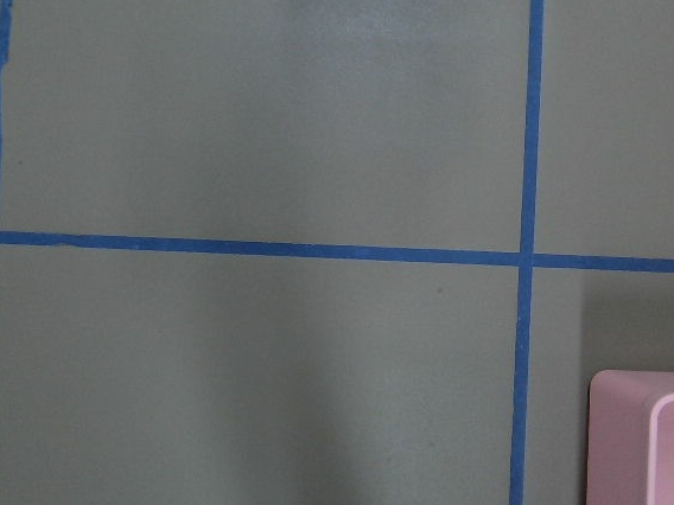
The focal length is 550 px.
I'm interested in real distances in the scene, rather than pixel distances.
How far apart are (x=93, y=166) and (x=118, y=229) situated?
0.167 ft

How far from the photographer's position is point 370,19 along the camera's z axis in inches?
15.94

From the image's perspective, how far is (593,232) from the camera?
0.400m

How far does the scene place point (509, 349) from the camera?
403 millimetres

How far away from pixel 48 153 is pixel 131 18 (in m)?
0.120

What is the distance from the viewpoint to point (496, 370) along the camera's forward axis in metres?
0.403

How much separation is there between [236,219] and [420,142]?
14.8 cm

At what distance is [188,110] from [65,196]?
112 millimetres

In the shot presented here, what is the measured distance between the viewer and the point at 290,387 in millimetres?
409

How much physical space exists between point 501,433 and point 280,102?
29.4cm

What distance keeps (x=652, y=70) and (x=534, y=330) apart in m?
0.211

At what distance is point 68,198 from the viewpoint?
1.360 feet

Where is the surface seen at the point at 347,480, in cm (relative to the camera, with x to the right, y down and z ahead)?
(0.7, 16.8, 40.8)

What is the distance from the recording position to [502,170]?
40.2cm

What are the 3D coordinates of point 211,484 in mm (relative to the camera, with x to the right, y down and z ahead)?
(-93, 172, 412)

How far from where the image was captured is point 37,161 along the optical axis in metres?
0.415

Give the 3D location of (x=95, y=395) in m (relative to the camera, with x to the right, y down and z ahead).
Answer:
(-0.180, 0.107, 0.414)

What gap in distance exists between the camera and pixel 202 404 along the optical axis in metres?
0.411
